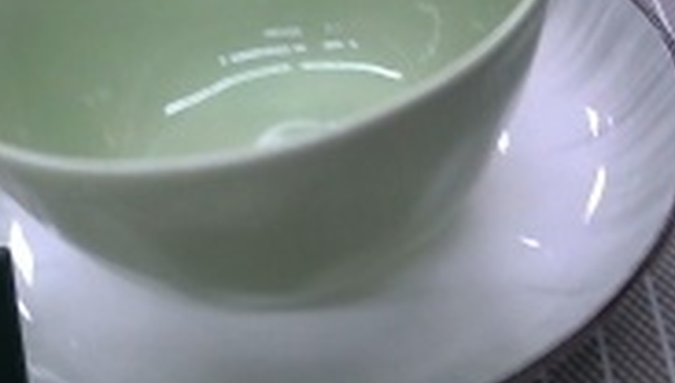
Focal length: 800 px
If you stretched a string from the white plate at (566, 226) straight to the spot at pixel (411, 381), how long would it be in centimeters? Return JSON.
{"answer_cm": 5.6}

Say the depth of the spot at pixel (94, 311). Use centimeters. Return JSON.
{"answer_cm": 18.8}

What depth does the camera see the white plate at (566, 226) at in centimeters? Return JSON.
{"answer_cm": 18.2}

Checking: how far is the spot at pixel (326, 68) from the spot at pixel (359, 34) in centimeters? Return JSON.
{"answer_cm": 1.3}

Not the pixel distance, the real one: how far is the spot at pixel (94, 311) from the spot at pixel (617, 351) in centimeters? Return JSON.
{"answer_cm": 11.8}

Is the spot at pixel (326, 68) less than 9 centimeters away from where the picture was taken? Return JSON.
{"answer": false}

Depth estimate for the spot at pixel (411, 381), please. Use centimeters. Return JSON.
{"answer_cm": 15.2}

